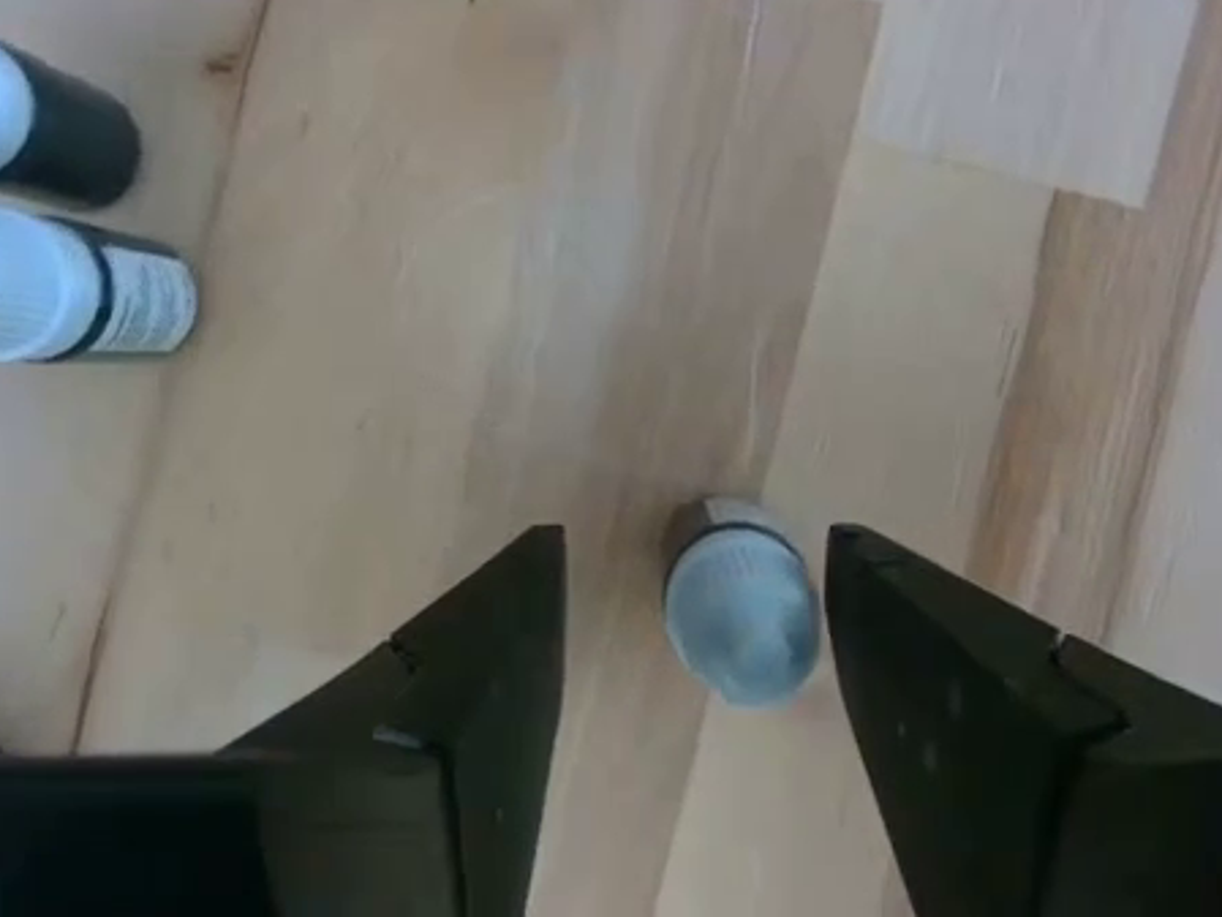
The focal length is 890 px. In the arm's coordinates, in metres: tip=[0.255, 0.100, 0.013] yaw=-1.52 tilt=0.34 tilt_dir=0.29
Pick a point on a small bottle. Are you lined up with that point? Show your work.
Small bottle: at (738, 599)
Where the gripper would land: (713, 574)
Gap right in the picture ≈ 0.002 m
Gap up in the picture ≈ 0.000 m
Picture right, in the arm's axes = (cos(yaw), sin(yaw)) = (cos(-1.52), sin(-1.52)) = (0.051, -0.999)
Picture up, in the arm's axes = (-sin(yaw), cos(yaw)) = (0.999, 0.051)
Move = gap right × picture right + gap up × picture up = 0.002 × (0.051, -0.999) + 0.000 × (0.999, 0.051) = (0.000, -0.002) m
Target = tip + move = (0.255, 0.100) + (0.000, -0.002) = (0.255, 0.098) m
Distance to move = √(0.000² + (-0.002)²) = 0.002 m
Lined up (within 0.02 m)? 0.002 < 0.02, so yes
